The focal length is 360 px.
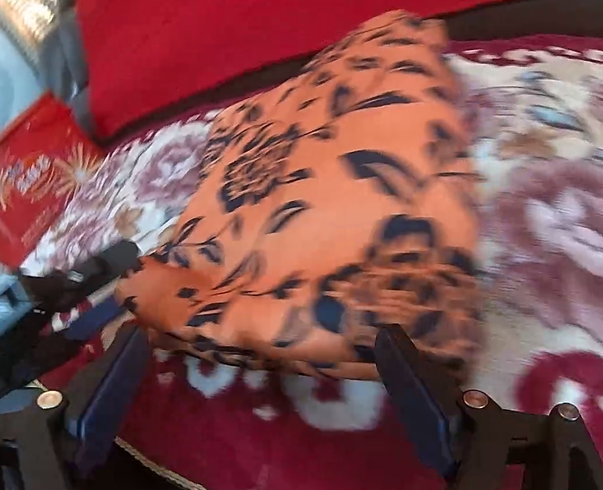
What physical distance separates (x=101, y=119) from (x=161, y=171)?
371 mm

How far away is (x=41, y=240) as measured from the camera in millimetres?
509

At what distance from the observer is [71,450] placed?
0.06 meters

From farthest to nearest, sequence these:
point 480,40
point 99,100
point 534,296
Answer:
point 99,100 > point 480,40 > point 534,296

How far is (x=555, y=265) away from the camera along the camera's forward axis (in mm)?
165

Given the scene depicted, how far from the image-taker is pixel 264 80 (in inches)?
19.58

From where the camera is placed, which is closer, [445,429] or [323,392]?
[445,429]

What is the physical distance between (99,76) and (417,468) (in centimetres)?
84.0

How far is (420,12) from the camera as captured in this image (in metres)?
0.37

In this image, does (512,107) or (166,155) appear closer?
(512,107)

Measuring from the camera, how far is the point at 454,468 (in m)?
0.06

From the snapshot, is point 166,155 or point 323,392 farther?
point 166,155

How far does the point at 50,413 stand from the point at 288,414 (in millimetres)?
161

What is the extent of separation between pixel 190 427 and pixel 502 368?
8.17 inches

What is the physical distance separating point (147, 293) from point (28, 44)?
131.4 cm

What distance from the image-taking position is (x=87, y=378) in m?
0.08

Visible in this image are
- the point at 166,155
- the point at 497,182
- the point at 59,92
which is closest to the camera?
the point at 497,182

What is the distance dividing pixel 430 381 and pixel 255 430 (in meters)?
0.16

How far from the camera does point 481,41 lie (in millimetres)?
344

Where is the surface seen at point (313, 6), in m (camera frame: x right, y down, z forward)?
(0.027, -0.337, 0.424)

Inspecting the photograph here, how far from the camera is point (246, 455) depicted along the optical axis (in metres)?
0.20

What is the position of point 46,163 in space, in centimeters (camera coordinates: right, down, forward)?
(-46.3, -14.6, 51.7)

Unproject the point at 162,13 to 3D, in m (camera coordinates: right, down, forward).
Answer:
(-0.243, -0.426, 0.515)
